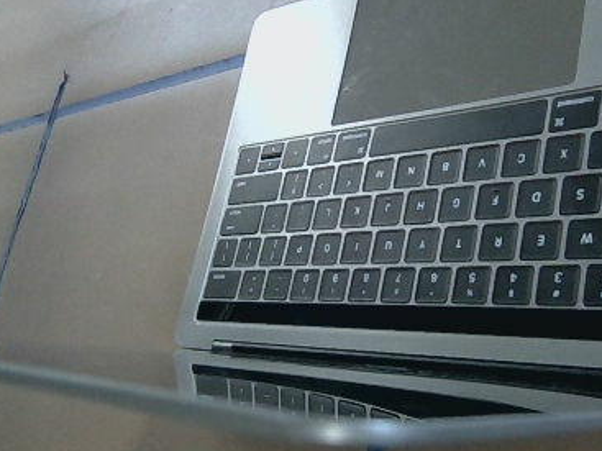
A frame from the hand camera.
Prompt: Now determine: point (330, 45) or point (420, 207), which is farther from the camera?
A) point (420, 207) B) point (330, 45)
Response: B

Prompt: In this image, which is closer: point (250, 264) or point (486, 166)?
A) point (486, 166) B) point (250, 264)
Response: A

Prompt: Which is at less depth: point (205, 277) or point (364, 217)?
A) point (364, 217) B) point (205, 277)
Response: A

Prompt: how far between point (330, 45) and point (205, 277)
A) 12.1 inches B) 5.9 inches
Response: B

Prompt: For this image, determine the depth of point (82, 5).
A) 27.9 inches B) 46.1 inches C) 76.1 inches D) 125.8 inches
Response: A

